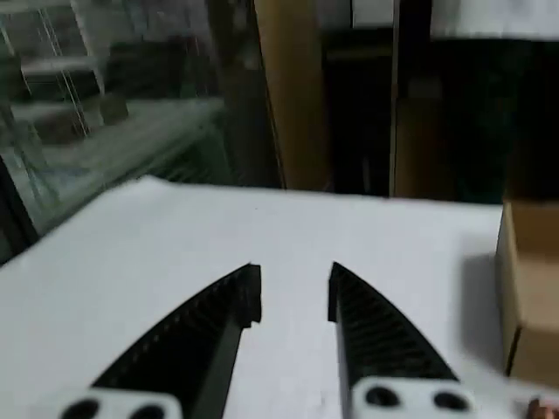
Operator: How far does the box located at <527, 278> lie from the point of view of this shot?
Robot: Roughly 0.367 meters.
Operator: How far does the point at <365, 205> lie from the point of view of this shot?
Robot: Roughly 0.516 meters.
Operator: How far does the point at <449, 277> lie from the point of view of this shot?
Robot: Roughly 0.385 meters.
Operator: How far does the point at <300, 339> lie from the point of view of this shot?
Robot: Roughly 0.340 meters.
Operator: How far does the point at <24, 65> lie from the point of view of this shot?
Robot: Roughly 0.611 meters.
